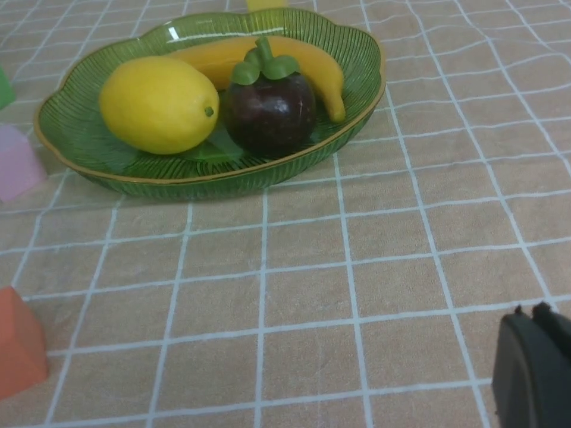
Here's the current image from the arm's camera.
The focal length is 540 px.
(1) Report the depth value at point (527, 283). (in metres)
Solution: 0.269 m.
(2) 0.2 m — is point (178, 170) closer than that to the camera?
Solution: No.
